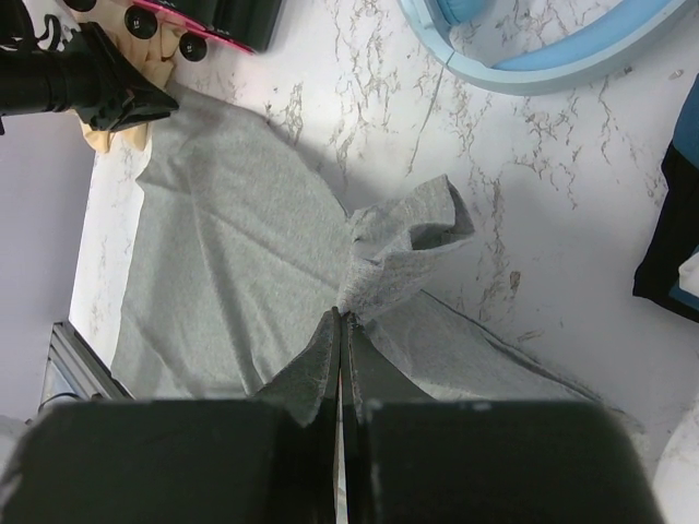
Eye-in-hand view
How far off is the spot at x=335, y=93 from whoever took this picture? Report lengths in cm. 39.8 cm
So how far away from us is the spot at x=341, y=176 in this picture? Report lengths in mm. 393 mm
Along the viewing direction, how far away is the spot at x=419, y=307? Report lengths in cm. 32.5 cm
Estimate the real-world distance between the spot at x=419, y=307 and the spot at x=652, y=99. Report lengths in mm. 196 mm
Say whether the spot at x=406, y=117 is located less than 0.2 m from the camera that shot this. no
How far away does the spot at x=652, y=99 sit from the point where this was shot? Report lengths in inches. 9.9 in
